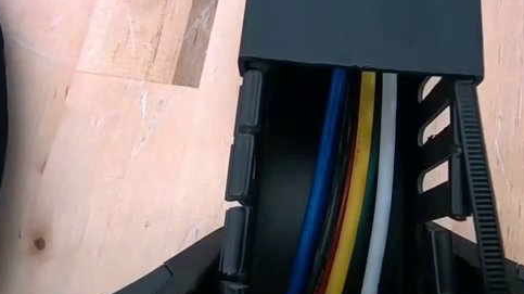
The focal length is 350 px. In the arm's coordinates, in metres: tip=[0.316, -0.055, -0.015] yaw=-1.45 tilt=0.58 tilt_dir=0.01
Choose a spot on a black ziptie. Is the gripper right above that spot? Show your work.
Black ziptie: at (497, 293)
Where the gripper would land: (331, 239)
Error right in the image ≈ 0.025 m
Error up in the image ≈ -0.012 m
Image right, in the arm's axes = (cos(yaw), sin(yaw)) = (cos(-1.45), sin(-1.45)) = (0.121, -0.993)
Image up, in the arm's axes = (-sin(yaw), cos(yaw)) = (0.993, 0.121)
Move = error right × image right + error up × image up = 0.025 × (0.121, -0.993) + (-0.012) × (0.993, 0.121) = (-0.009, -0.026) m
New position = tip + move = (0.316, -0.055) + (-0.009, -0.026) = (0.307, -0.081) m
Distance to move = √((-0.009)² + (-0.026)²) = 0.028 m
Lined up (within 0.02 m)? 0.028 ≥ 0.02, so no
